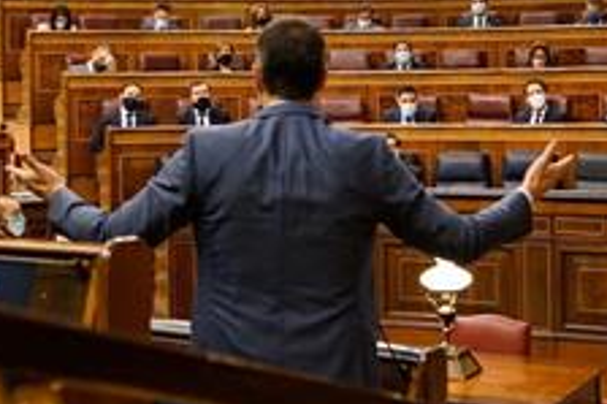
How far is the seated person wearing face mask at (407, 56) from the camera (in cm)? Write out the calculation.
Endpoints: (385, 60), (423, 60)
Actual size ≈ 28.2 cm
Size in pixels = 423 - 385 = 38 px
Focal length ≈ 1270 px
Distance from the camera = focal length · actual size / size in pixels = 1270 · 28.2 / 38 = 942.5 cm
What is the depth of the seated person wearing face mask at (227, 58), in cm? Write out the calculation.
Endpoints: (206, 62), (244, 62)
Actual size ≈ 30.6 cm
Size in pixels = 244 - 206 = 38 px
Distance from the camera = focal length · actual size / size in pixels = 1270 · 30.6 / 38 = 1022.7 cm
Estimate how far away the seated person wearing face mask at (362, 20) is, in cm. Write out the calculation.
Endpoints: (342, 24), (382, 24)
Actual size ≈ 34.8 cm
Size in pixels = 382 - 342 = 40 px
Distance from the camera = focal length · actual size / size in pixels = 1270 · 34.8 / 40 = 1104.9 cm
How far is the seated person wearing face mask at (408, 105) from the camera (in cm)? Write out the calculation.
Endpoints: (384, 113), (438, 113)
Actual size ≈ 37.9 cm
Size in pixels = 438 - 384 = 54 px
Distance from the camera = focal length · actual size / size in pixels = 1270 · 37.9 / 54 = 891.4 cm
